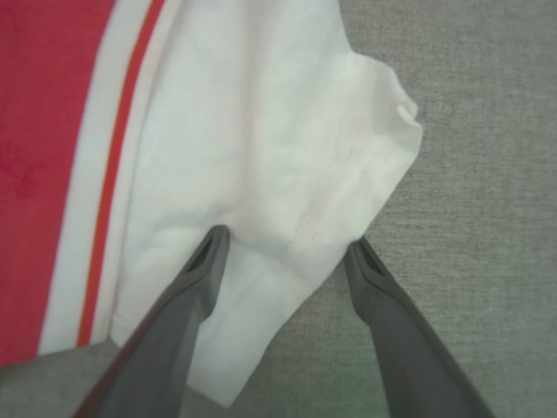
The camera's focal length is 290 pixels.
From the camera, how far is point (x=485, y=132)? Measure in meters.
0.104 meters, roughly.

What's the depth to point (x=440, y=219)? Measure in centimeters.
I'd say 10.1 centimeters.

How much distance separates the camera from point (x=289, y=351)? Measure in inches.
I'd say 3.8 inches.

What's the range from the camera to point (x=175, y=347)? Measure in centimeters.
I'd estimate 6.5 centimeters.

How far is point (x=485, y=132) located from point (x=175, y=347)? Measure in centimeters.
Roughly 12.3 centimeters in a straight line.

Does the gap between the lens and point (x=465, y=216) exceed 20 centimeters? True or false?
false

